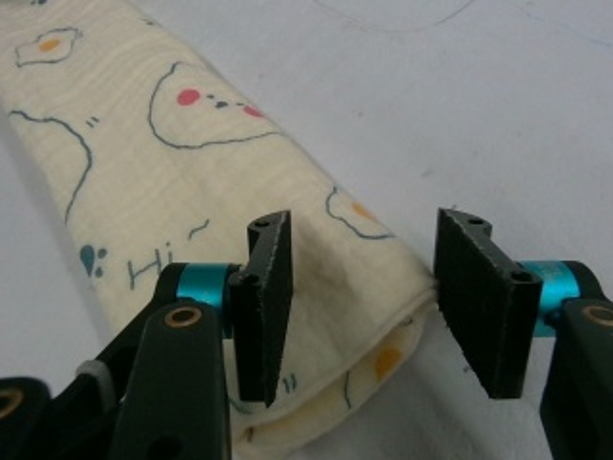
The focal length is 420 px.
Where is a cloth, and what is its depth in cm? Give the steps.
Pixel: (167, 161)
Edges: (84, 266), (249, 104)
Size in the image = sqrt((249 - 84)^2 + (266 - 104)^2) = 231 px
Physical size ≈ 6.8 cm
Depth = focal length * physical size / size in the image = 420 * 6.8 / 231 = 12.4 cm
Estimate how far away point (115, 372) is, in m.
0.063
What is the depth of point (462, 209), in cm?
12.0
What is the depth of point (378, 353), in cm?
8.8
